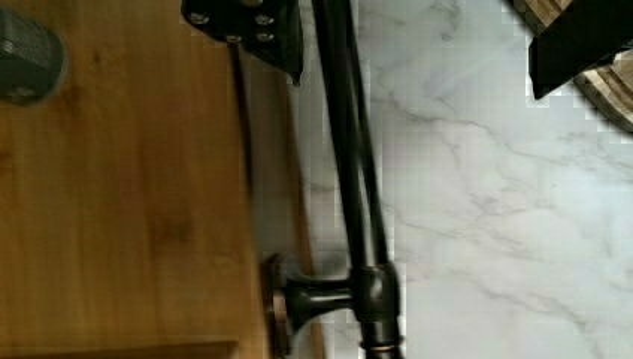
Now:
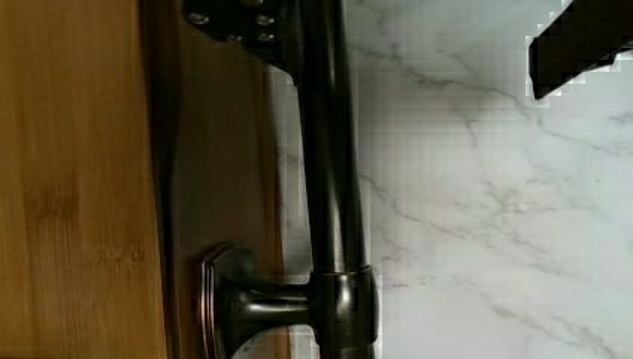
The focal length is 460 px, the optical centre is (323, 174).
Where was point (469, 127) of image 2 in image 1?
[453, 152]
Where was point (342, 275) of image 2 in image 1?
[374, 268]
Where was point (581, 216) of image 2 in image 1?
[544, 214]
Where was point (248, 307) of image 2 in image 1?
[307, 298]
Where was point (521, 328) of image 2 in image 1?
[506, 305]
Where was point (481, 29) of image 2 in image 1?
[456, 76]
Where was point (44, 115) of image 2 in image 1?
[160, 167]
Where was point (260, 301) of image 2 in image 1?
[315, 293]
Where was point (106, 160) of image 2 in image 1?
[211, 196]
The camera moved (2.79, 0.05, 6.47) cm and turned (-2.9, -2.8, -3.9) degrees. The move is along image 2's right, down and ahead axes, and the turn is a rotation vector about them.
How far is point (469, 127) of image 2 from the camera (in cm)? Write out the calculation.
Same point in image 1: (453, 152)
Lens distortion: small
Corrected for the turn = (453, 152) rotated by (2.9, 2.8, 3.9) degrees = (480, 138)
Shift in x = 480 - 469 = 11 px
Pixels from centre = 480 - 323 = 157 px
Depth = (focal length * move right - pixels from centre * move ahead) / shift = (460 * 2.79 - 157 * 6.47) / 11 = (1283.4 - 1015.79) / 11 = 267.61 / 11 = 24.3 cm
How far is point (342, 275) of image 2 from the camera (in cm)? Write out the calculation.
Same point in image 1: (374, 268)
Lens distortion: small
Corrected for the turn = (374, 268) rotated by (2.9, 2.8, 3.9) degrees = (391, 248)
Shift in x = 391 - 342 = 49 px
Pixels from centre = 391 - 323 = 68 px
Depth = (focal length * move right - pixels from centre * move ahead) / shift = (460 * 2.79 - 68 * 6.47) / 49 = (1283.4 - 439.96) / 49 = 843.44 / 49 = 17.2 cm
